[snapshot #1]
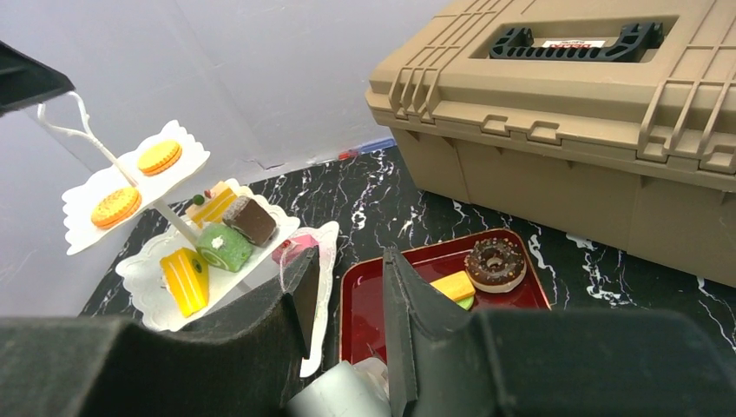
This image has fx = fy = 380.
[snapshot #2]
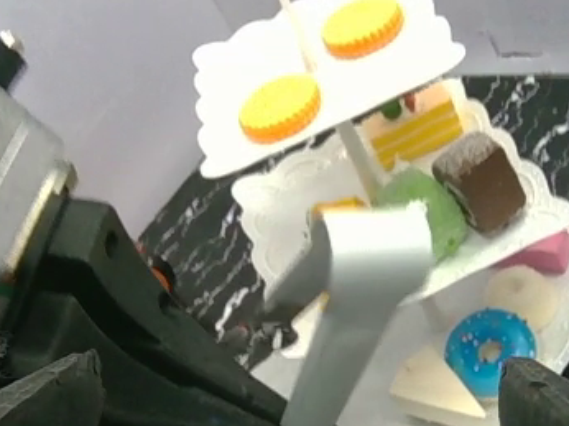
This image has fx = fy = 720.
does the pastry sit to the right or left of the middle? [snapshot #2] right
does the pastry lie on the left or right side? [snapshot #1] left
